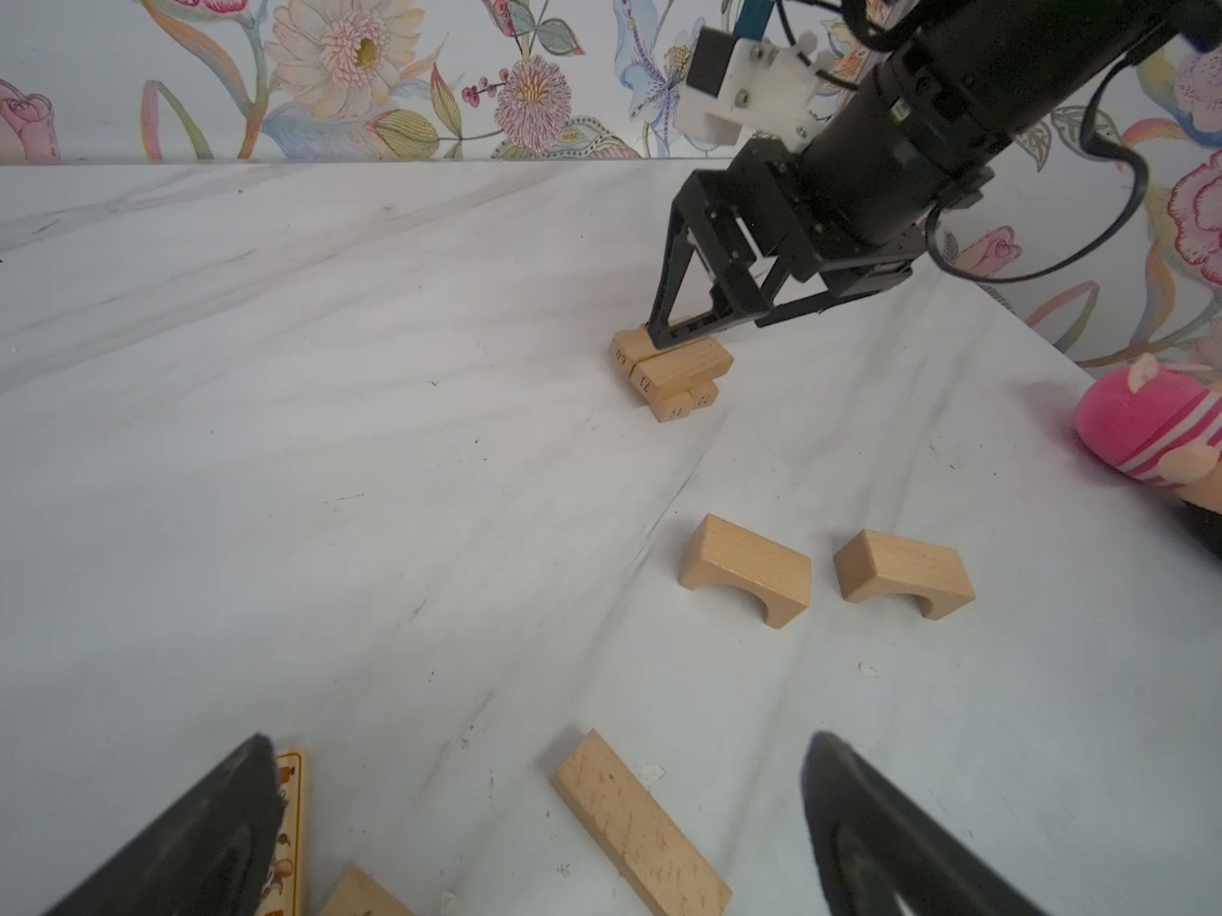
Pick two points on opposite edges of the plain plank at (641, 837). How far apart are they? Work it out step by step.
Actual span: about 2.8 cm
Edge pixels: (611, 862), (668, 815)
Span in pixels = sqrt((668 - 611)^2 + (862 - 815)^2) = 74 px
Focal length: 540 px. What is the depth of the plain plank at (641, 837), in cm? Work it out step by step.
Distance = focal length * actual span / span in pixels = 540 * 2.8 / 74 = 20.4 cm
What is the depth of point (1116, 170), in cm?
52.9
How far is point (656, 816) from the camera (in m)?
0.216
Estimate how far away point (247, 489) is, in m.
0.285
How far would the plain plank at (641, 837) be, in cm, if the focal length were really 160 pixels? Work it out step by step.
Distance = focal length * actual span / span in pixels = 160 * 2.8 / 74 = 6.1 cm
